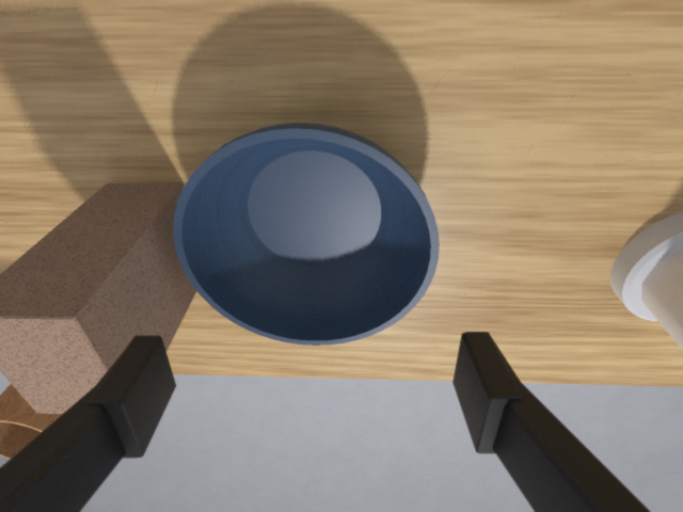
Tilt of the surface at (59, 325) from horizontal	0°
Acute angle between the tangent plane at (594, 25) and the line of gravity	90°
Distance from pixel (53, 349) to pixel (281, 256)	14.6 centimeters
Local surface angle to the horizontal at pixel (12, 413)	90°
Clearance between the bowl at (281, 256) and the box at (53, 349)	1.2 centimeters
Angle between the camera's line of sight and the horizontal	53°
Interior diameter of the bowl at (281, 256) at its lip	14.1 centimeters
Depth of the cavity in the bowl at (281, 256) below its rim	4.9 centimeters
